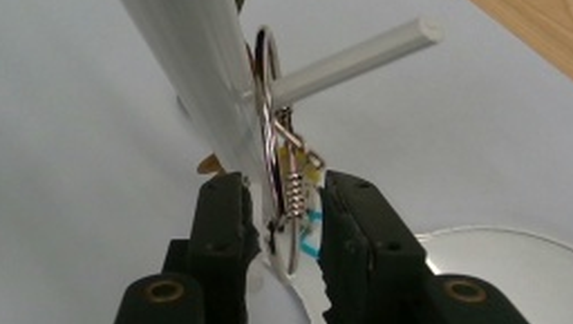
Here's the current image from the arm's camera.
Q1. Looking at this photo, is the side peg at (363,56) farther from the camera than the upright pole at (184,18)?
A1. Yes.

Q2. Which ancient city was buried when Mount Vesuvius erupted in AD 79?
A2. Pompeii was buried by the eruption, along with nearby towns such as Herculaneum.

Q3. What's the length of the vector from the upright pole at (184,18) to the side peg at (363,56) (cm)? Round it. Say it as you would aloud.
A3. Five centimetres.

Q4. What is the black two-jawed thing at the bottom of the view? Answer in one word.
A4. Gripper

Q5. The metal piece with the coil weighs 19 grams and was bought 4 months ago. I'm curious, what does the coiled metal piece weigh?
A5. The coiled metal piece weighs 19 grams.

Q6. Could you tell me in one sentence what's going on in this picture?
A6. A black two-jawed gripper is reaching toward a shiny metal object with a loop and a coil, next to a pale pole with a peg sticking out of its side.

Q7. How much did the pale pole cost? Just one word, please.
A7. Unknown

